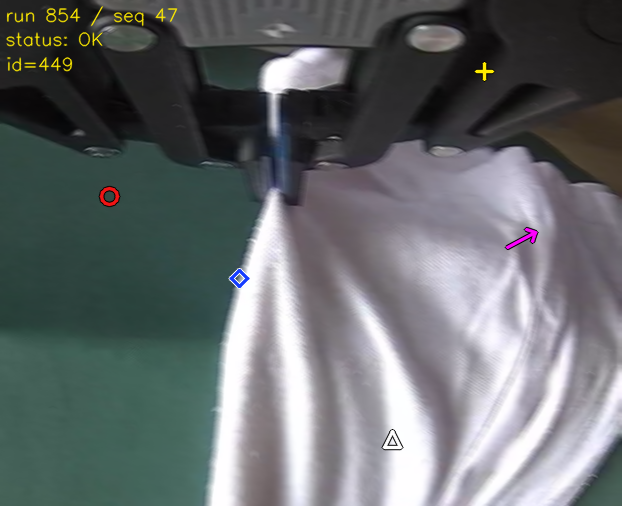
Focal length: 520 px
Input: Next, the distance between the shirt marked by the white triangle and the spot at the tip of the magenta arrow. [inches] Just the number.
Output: 3.6
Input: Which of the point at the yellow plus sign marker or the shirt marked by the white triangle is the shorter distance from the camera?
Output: point at the yellow plus sign marker
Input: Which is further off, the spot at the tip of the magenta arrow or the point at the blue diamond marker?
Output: spot at the tip of the magenta arrow
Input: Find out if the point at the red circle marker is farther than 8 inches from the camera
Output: No.
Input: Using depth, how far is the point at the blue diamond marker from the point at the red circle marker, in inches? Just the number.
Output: 1.7
